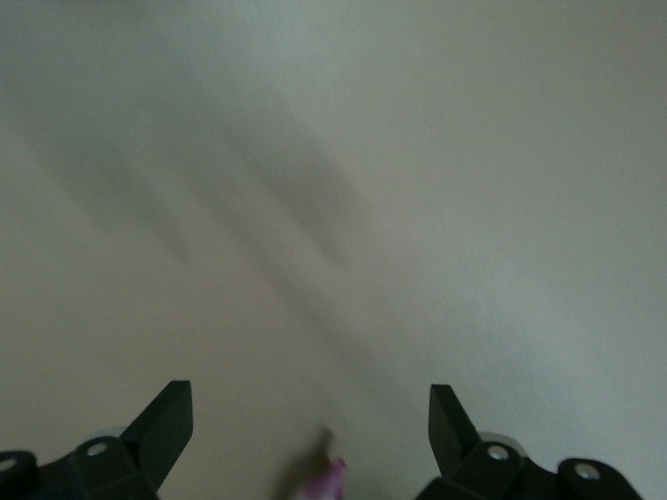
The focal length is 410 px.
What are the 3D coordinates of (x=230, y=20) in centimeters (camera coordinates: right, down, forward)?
(-5.9, -13.1, 22.5)

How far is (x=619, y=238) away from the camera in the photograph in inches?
9.57

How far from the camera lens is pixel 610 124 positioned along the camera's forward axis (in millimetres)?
229

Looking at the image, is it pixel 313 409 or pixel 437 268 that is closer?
pixel 437 268

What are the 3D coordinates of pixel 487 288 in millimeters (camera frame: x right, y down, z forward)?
(94, 21, 252)

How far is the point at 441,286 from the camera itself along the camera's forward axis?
25.3cm

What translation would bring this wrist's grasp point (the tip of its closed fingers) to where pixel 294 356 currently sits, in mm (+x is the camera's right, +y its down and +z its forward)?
(-18, 5, 103)

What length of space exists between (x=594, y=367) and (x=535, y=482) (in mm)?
201

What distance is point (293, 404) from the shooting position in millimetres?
275

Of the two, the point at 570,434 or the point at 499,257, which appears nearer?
the point at 499,257

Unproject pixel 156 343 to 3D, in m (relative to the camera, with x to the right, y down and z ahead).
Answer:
(-0.120, 0.059, 0.268)

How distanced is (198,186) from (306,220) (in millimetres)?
69

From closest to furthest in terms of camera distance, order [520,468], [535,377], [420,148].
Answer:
[520,468] → [420,148] → [535,377]

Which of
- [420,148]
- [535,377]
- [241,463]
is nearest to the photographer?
[420,148]

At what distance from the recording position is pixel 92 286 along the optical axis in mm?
261

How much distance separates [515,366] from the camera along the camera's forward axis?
0.263 m

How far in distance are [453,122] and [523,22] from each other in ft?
0.208

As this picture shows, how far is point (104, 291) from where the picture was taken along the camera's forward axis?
0.261 meters

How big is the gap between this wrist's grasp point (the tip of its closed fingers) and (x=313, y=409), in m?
0.119

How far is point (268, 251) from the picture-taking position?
9.92 inches

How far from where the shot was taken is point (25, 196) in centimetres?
24.9

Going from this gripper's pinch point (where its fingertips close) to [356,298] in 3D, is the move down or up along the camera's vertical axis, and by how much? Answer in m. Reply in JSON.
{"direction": "up", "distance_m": 0.034}

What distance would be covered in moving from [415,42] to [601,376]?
24.1 centimetres

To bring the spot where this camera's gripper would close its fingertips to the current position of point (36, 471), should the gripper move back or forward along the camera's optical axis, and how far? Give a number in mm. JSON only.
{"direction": "back", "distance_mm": 64}

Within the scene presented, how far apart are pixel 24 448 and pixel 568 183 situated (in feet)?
1.338

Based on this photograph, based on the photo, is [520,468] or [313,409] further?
[313,409]

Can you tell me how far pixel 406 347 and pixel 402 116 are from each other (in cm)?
14.4
